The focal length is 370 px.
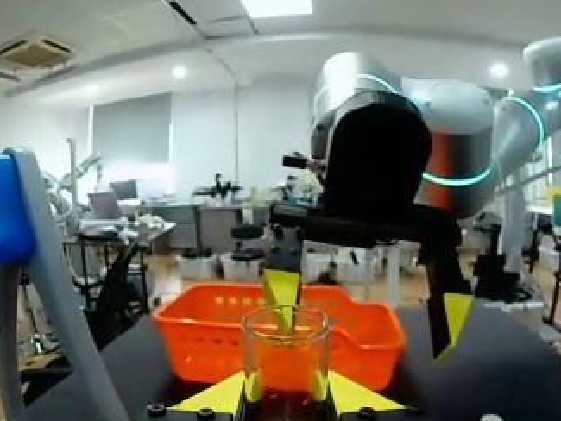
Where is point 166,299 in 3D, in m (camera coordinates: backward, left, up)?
(-3.103, 1.021, -0.785)

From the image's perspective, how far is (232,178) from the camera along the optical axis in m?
5.403

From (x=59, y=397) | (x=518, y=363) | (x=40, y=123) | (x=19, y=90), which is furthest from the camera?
(x=40, y=123)

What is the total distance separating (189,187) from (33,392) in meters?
4.901

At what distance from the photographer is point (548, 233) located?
2.000m

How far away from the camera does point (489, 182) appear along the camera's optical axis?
15.65 inches

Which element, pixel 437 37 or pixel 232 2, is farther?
pixel 437 37

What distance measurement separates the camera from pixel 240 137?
5.338 m

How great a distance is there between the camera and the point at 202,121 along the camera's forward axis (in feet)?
17.689

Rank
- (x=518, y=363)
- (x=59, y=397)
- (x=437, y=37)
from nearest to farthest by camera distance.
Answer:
1. (x=59, y=397)
2. (x=518, y=363)
3. (x=437, y=37)

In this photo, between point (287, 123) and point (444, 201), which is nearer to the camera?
point (444, 201)

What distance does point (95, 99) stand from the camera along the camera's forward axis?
205.78 inches

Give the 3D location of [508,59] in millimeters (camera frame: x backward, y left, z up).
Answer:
(-3510, -2698, 1868)

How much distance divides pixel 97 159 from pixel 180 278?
5.029 ft

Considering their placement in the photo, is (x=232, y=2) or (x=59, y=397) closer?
(x=59, y=397)

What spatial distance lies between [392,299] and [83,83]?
4617 millimetres

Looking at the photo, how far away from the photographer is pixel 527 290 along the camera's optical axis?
76.85 inches

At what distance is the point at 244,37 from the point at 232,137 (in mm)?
1933

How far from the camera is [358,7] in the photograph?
117.71 inches

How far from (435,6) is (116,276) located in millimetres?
3341

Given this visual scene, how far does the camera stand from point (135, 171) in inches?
220.40

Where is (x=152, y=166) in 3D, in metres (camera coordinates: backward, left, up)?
(-5.550, 2.017, 0.718)

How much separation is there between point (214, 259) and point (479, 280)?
2621 millimetres
